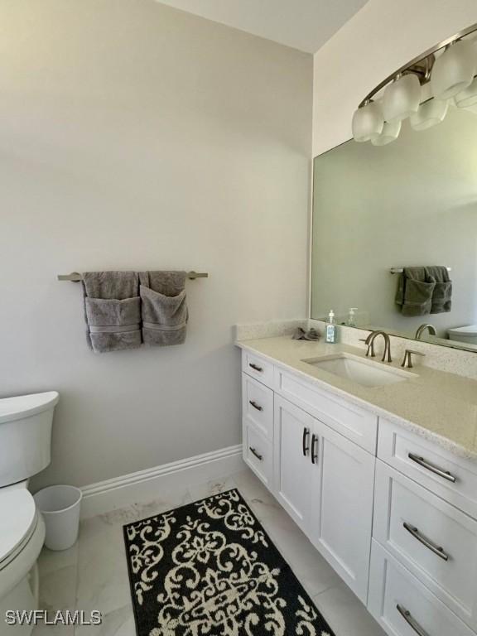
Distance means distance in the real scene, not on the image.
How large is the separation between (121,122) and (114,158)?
6.9 inches

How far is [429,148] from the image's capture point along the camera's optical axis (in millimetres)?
1438

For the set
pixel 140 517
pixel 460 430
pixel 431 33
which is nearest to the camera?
pixel 460 430

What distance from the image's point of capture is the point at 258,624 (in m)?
1.15

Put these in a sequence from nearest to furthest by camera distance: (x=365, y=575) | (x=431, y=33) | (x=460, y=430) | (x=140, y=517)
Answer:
(x=460, y=430), (x=365, y=575), (x=431, y=33), (x=140, y=517)

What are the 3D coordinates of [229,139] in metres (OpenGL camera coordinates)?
(-0.05, 0.98, -1.74)

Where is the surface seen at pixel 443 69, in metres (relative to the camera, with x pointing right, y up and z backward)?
(0.70, 0.85, -1.09)

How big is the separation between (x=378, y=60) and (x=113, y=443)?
2318 mm

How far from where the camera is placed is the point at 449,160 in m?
1.37

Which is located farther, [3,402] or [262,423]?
[262,423]

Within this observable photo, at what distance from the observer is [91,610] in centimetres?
121

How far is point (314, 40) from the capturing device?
1780mm

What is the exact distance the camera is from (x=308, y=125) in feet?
6.39

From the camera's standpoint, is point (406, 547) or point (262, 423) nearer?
point (406, 547)

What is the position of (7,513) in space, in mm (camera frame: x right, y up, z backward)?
(-809, -687, -1115)

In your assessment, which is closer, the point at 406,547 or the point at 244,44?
the point at 406,547

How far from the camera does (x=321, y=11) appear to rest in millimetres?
1575

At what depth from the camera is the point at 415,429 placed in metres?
0.87

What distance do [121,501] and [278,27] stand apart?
8.75 feet

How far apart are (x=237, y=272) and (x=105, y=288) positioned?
73 centimetres

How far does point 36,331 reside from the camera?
1458 mm

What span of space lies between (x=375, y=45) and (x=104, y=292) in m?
1.74

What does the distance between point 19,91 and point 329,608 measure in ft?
7.96
